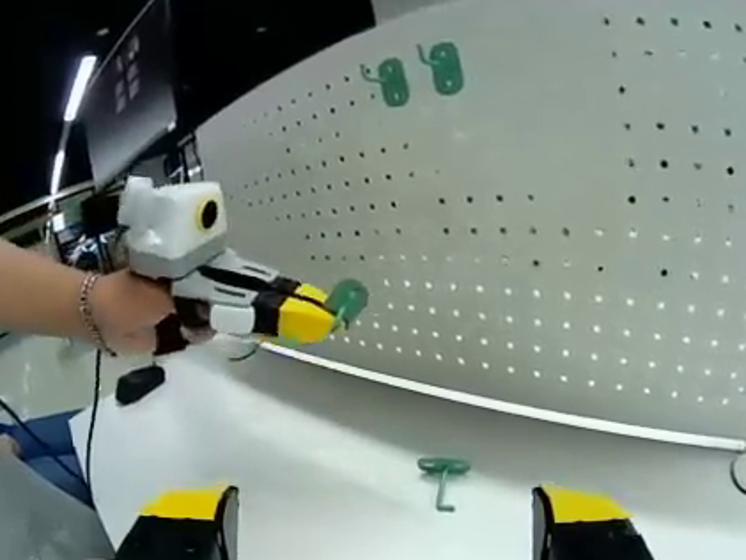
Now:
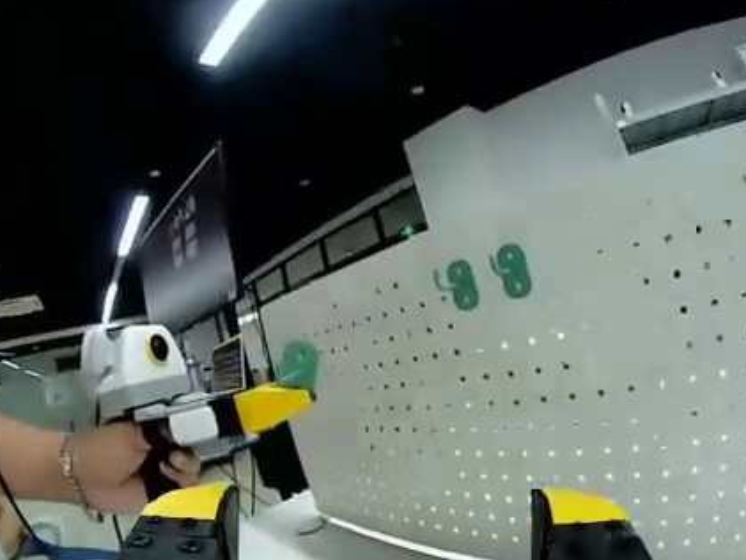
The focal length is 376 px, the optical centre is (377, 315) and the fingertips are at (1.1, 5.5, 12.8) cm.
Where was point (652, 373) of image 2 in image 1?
[589, 186]
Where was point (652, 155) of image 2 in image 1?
out of view
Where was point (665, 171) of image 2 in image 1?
out of view
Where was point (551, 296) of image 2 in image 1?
[484, 94]
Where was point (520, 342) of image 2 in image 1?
[448, 141]
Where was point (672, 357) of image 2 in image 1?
[611, 173]
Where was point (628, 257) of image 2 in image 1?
[572, 66]
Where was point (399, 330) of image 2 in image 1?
[327, 129]
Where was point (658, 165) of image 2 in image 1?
out of view
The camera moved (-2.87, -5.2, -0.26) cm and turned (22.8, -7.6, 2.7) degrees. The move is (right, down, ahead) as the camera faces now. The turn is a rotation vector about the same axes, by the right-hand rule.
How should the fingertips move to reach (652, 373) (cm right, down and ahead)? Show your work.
Same point in image 1: (589, 186)
Lens distortion: too large to triangulate
Depth ~ 22.2 cm
Right of the camera ~ 20.5 cm
Down from the camera ~ 4.3 cm
From the fingertips = (right, down, depth) - fingertips = (20.5, 4.3, 22.2) - (1.1, 5.5, 12.8) = (19.4, -1.2, 9.4) cm
Between the fingers? no
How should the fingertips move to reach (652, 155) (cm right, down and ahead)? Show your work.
Same point in image 1: out of view, so can't triangulate
Depth ~ 19.7 cm
Right of the camera ~ 19.7 cm
Down from the camera ~ -11.5 cm
From the fingertips = (right, down, depth) - fingertips = (19.7, -11.5, 19.7) - (1.1, 5.5, 12.8) = (18.6, -17.0, 6.9) cm
Between the fingers? no
